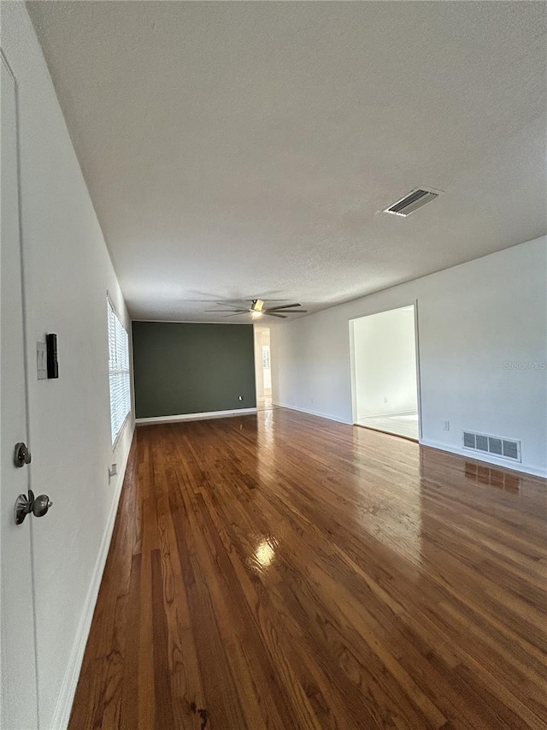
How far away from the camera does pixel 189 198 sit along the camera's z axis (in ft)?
7.28

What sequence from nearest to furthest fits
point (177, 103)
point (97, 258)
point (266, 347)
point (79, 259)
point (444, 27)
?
point (444, 27)
point (177, 103)
point (79, 259)
point (97, 258)
point (266, 347)

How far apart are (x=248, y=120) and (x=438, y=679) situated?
8.59 ft

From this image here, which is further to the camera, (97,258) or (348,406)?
(348,406)

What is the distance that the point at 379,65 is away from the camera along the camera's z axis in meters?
1.26

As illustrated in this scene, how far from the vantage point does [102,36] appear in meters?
1.12

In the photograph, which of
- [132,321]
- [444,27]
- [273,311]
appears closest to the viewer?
[444,27]

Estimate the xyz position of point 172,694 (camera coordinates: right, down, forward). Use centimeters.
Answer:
(-40, 130, 122)

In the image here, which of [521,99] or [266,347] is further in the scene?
[266,347]

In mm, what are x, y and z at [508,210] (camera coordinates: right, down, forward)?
(1992, -1306, 2604)

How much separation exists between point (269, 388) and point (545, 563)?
471 inches

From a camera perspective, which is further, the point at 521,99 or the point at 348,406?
the point at 348,406

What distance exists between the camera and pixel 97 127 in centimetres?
152

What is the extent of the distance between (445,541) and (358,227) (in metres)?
2.61

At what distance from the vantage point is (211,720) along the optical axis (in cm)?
113

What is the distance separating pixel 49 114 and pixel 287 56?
993mm

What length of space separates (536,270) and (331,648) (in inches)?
156

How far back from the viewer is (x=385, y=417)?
7133 millimetres

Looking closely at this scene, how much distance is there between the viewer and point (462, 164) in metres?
1.92

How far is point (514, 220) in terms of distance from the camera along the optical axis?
2803 millimetres

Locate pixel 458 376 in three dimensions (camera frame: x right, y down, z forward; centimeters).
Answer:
(253, 15, 420)

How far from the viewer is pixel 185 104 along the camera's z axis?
55.5 inches

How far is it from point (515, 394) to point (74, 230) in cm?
445
